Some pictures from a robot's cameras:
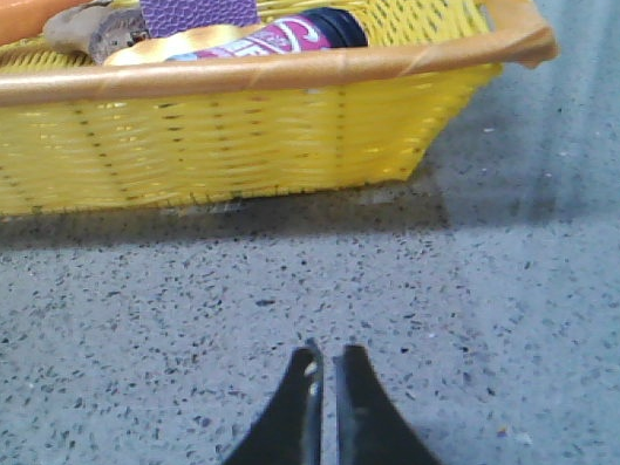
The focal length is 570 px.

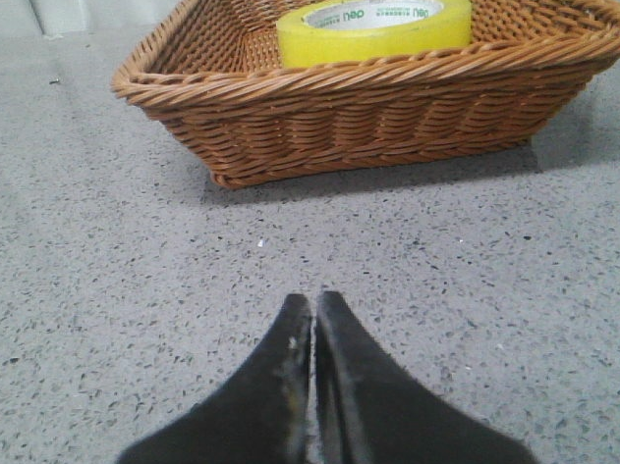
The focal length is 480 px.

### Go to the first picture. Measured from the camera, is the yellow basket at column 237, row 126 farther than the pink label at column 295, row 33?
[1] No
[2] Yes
1

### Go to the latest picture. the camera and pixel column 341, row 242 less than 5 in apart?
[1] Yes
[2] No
2

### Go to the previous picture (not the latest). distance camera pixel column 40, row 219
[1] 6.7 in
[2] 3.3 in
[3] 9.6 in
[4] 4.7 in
3

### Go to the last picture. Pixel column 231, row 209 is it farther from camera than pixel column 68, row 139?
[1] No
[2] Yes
1

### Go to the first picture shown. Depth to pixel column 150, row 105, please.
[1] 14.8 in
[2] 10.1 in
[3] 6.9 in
3

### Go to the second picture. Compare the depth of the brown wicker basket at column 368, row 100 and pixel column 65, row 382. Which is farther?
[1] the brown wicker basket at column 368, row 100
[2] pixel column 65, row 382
1

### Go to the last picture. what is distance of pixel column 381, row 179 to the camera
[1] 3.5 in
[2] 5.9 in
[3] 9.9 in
3

